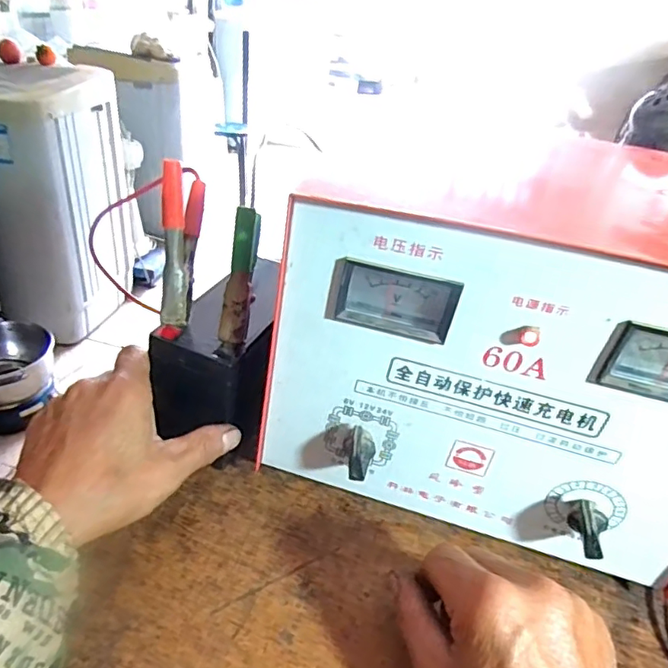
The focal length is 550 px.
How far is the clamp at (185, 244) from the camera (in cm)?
37.0
